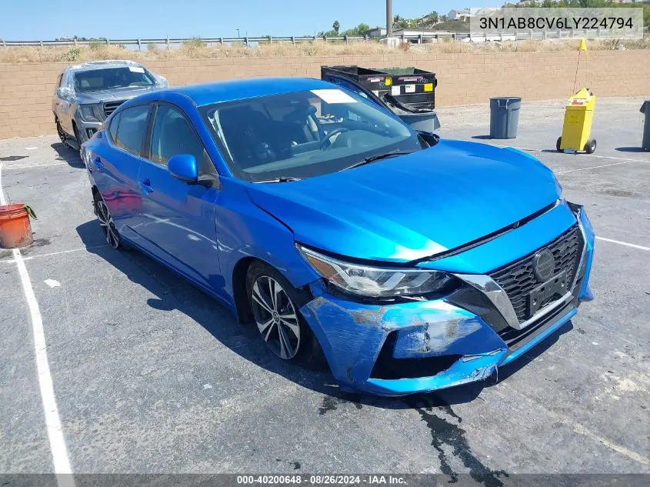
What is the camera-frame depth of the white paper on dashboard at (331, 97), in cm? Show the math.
Edges: (311, 90), (356, 101)
True size across the line of sight ≈ 38.9 cm
Size in the image = √((356 - 311)² + (101 - 90)²) = 46 px
Focal length ≈ 550 px
Depth = focal length × true size / size in the image = 550 × 38.9 / 46 = 465.1 cm
